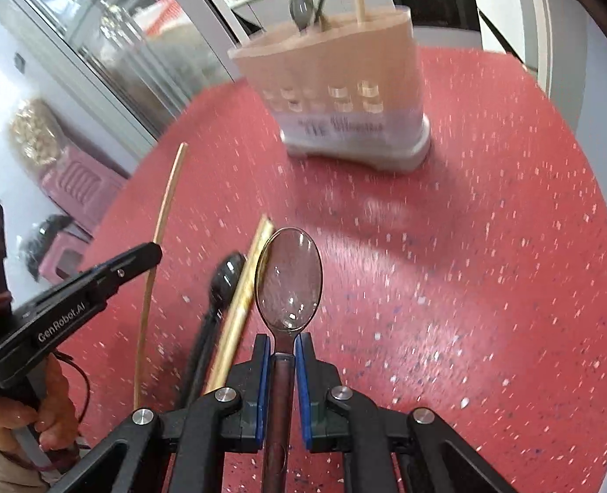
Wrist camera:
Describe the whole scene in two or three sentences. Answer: A black gripper with blue-lined jaws holds a dark, see-through spoon above a speckled red table. A black utensil and some thin wooden sticks lie on the table, and a pale pinkish container with utensils in it stands at the far side. On the left, a hand is next to a second black gripper part, and pink plastic items are visible beyond the table.
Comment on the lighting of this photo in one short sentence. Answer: The scene is brightly lit, with soft glare reflecting off the tabletop.
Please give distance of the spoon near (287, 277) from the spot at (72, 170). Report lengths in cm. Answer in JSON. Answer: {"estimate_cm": 149.7}
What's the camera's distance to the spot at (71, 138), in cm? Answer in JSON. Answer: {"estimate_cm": 95.8}
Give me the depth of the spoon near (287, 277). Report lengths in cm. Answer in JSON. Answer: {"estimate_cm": 12.9}
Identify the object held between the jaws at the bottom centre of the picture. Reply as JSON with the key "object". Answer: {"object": "spoon"}
